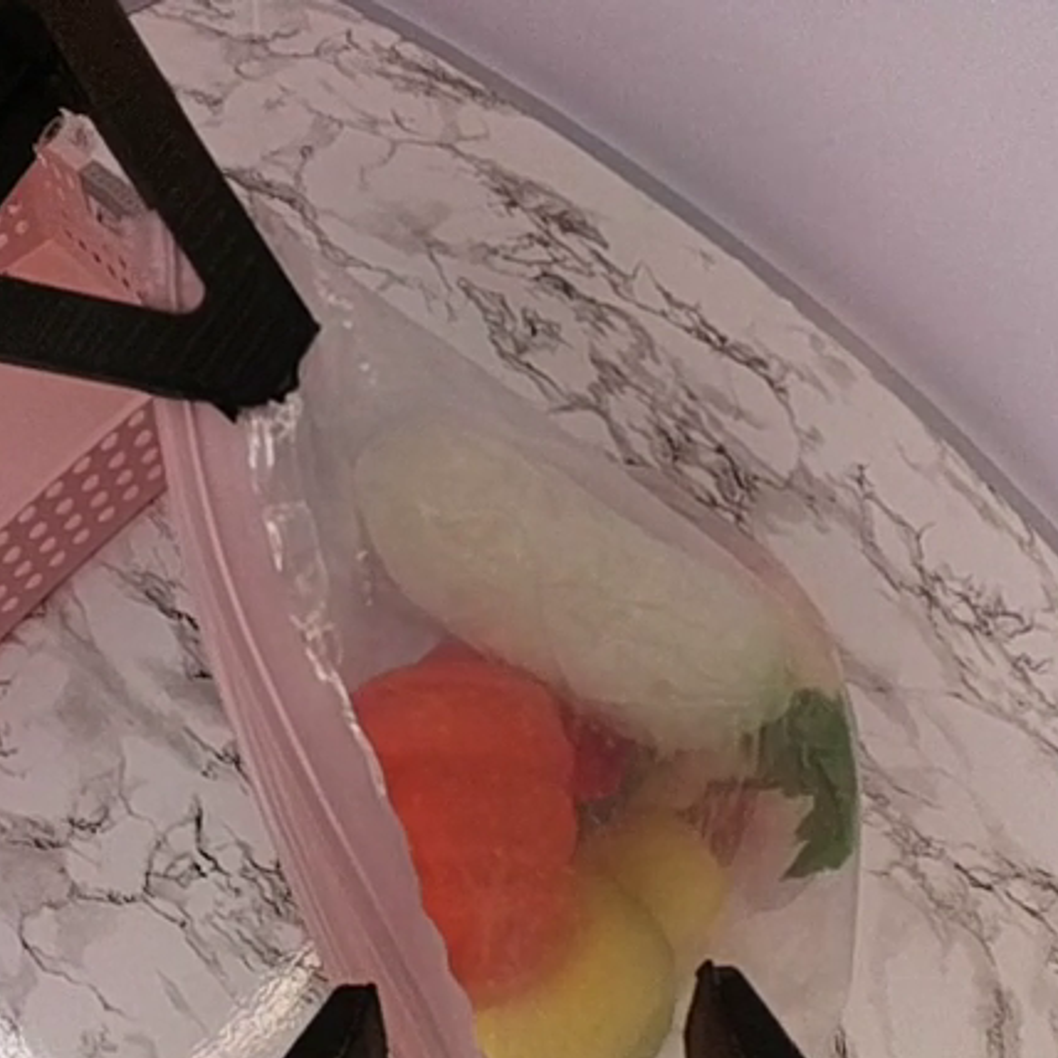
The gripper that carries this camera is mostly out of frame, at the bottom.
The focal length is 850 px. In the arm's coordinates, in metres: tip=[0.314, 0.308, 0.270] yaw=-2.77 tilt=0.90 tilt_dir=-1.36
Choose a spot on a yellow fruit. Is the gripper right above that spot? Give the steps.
Yellow fruit: at (545, 1032)
Going straight down, the gripper lands at: (396, 963)
Error right in the image ≈ 0.024 m
Error up in the image ≈ -0.013 m
Image right, in the arm's axes = (cos(yaw), sin(yaw)) = (cos(-2.77), sin(-2.77)) = (-0.932, -0.363)
Image up, in the arm's axes = (-sin(yaw), cos(yaw)) = (0.363, -0.932)
Move = error right · image right + error up · image up = 0.024 · (-0.932, -0.363) + (-0.013) · (0.363, -0.932) = (-0.027, 0.003) m
Target = tip + move = (0.314, 0.308) + (-0.027, 0.003) = (0.287, 0.311) m
Distance to move = √((-0.027)² + 0.003²) = 0.027 m
Lined up (within 0.02 m)? 0.027 ≥ 0.02, so no
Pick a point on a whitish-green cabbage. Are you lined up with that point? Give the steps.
Whitish-green cabbage: at (661, 636)
Going straight down, the gripper lands at: (396, 963)
Error right in the image ≈ 0.047 m
Error up in the image ≈ 0.079 m
Image right, in the arm's axes = (cos(yaw), sin(yaw)) = (cos(-2.77), sin(-2.77)) = (-0.932, -0.363)
Image up, in the arm's axes = (-sin(yaw), cos(yaw)) = (0.363, -0.932)
Move = error right · image right + error up · image up = 0.047 · (-0.932, -0.363) + 0.079 · (0.363, -0.932) = (-0.015, -0.091) m
Target = tip + move = (0.314, 0.308) + (-0.015, -0.091) = (0.299, 0.217) m
Distance to move = √((-0.015)² + (-0.091)²) = 0.092 m
Lined up (within 0.02 m)? 0.092 ≥ 0.02, so no
